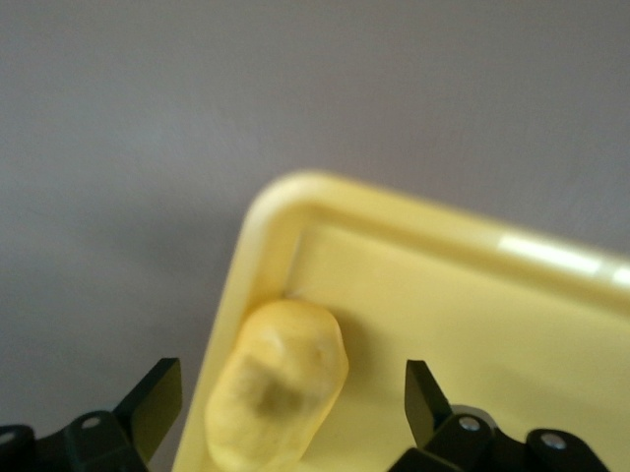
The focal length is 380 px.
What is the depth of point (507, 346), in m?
0.205
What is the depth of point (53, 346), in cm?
26.8
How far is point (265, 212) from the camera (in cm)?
21.3
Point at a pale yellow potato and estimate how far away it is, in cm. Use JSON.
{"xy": [281, 388], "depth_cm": 19.3}
